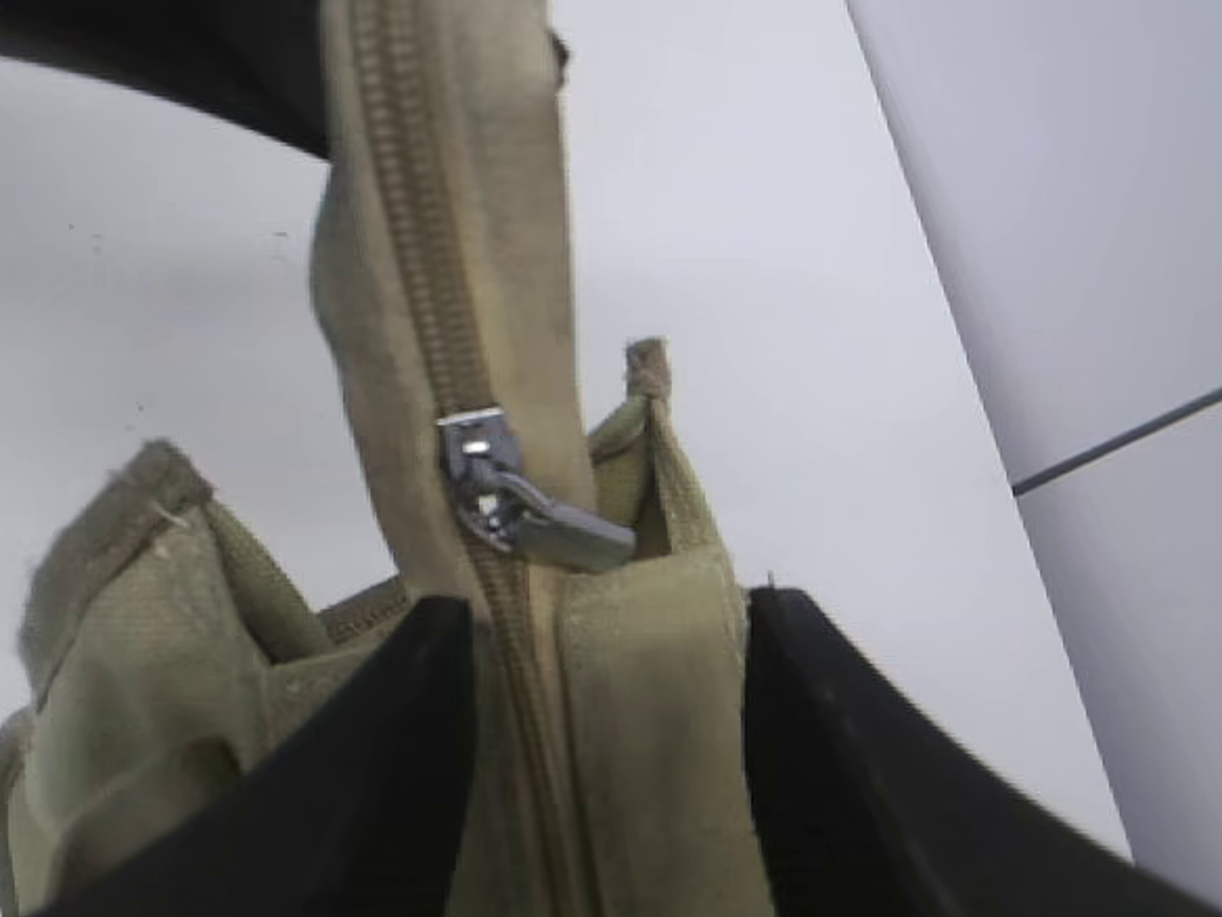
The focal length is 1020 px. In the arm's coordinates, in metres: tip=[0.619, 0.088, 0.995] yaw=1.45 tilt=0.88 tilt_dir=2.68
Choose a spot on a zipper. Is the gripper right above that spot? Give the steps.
Zipper: pixel (423, 275)
Going straight down, the gripper lands at: (544, 712)
Offset right in the image ≈ -0.027 m
Offset up in the image ≈ 0.043 m
Image right, in the arm's axes = (cos(yaw), sin(yaw)) = (cos(1.45), sin(1.45)) = (0.121, 0.993)
Image up, in the arm's axes = (-sin(yaw), cos(yaw)) = (-0.993, 0.121)
Move = offset right * image right + offset up * image up = -0.027 * (0.121, 0.993) + 0.043 * (-0.993, 0.121) = (-0.046, -0.022) m
New position = tip + move = (0.619, 0.088) + (-0.046, -0.022) = (0.573, 0.066) m
Length of the move = sqrt((-0.046)^2 + (-0.022)^2) = 0.051 m
Lined up (within 0.02 m)? 0.051 >= 0.02, so no
